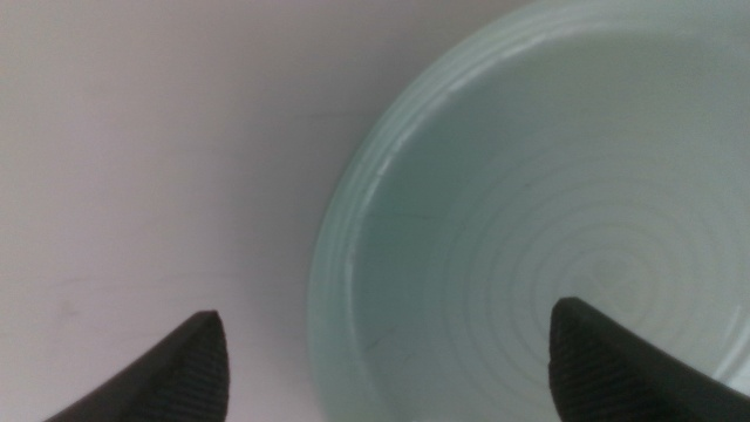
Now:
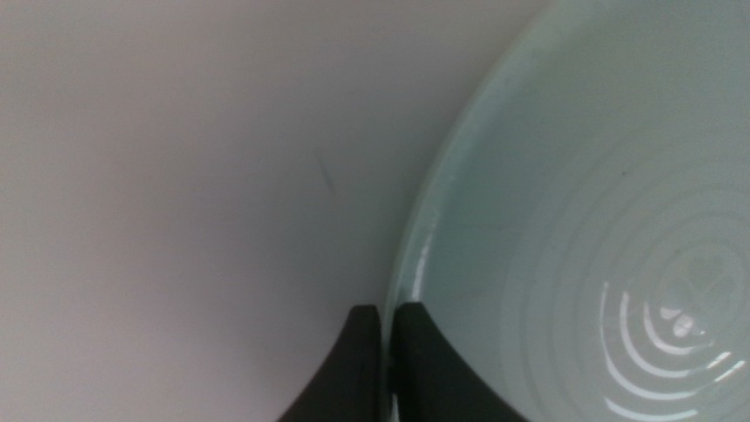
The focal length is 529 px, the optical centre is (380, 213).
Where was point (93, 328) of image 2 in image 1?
out of view
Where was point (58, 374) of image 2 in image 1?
out of view
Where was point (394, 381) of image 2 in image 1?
on the gripper
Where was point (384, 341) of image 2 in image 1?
on the gripper
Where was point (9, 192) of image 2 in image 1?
out of view
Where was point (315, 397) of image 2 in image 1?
on the gripper
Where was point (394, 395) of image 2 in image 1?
on the gripper
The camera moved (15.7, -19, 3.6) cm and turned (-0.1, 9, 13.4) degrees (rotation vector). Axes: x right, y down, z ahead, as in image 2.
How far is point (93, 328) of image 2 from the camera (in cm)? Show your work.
In image 1: out of view, so can't triangulate
Estimated depth: about 11.4 cm
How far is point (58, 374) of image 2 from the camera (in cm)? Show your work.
In image 1: out of view, so can't triangulate
Estimated depth: about 11.4 cm
